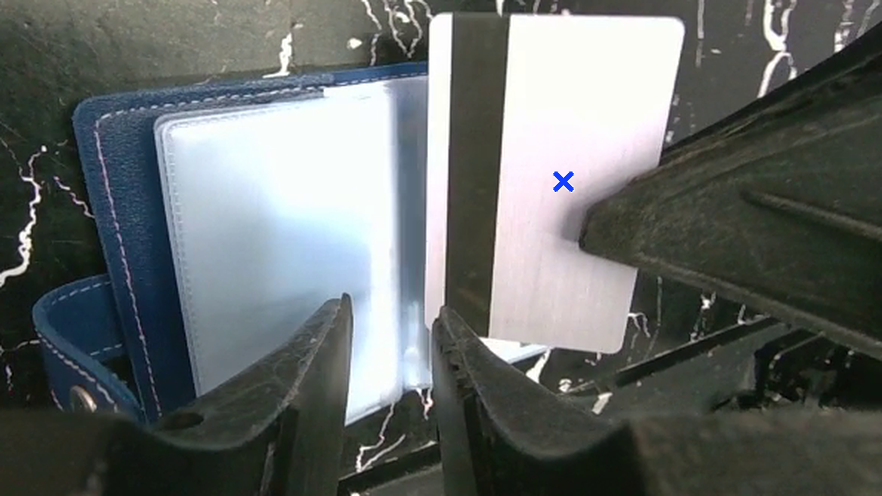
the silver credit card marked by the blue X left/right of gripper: Right
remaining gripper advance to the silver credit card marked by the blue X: 2 centimeters
